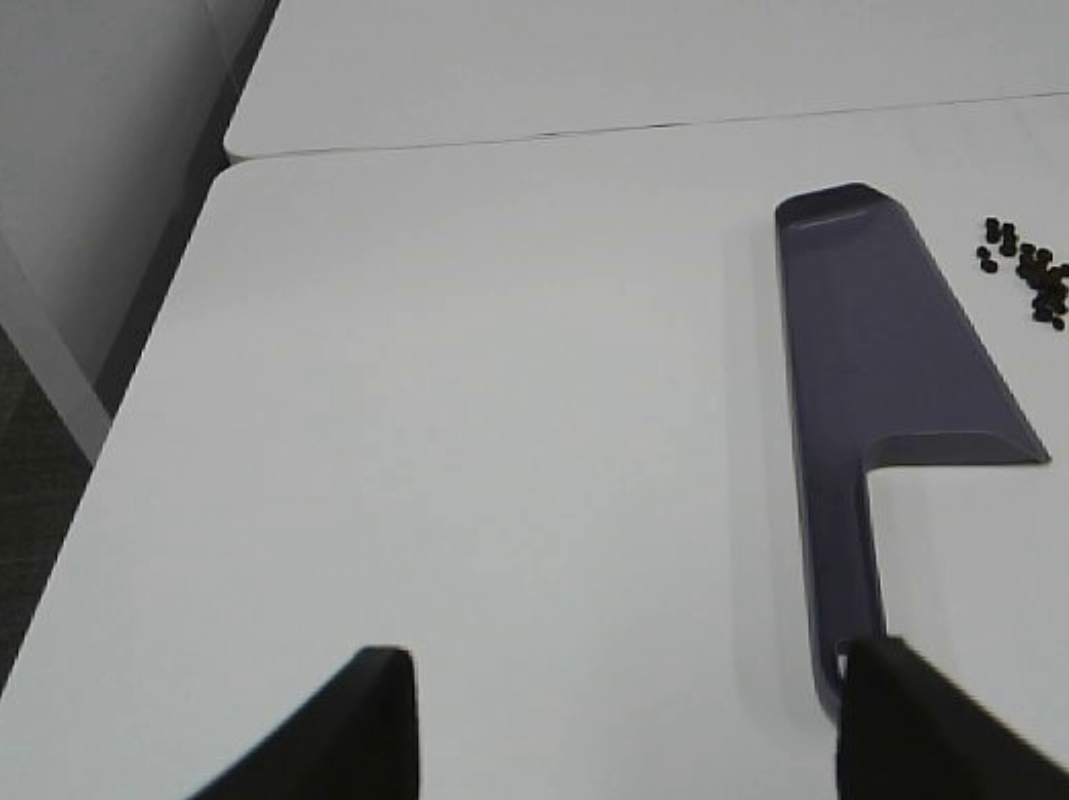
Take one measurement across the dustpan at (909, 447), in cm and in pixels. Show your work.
True span: about 10.9 cm
Opposite edges: (795, 458), (1036, 436)
Apparent span = sqrt((1036 - 795)^2 + (458 - 436)^2) = 242 px
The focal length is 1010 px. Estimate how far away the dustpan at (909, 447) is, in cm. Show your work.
Distance from the camera = focal length * true span / apparent span = 1010 * 10.9 / 242 = 45.5 cm
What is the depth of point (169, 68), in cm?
66.6
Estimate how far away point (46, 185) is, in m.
0.521
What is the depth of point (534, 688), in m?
0.391
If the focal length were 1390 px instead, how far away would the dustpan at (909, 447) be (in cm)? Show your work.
Distance from the camera = focal length * true span / apparent span = 1390 * 10.9 / 242 = 62.6 cm
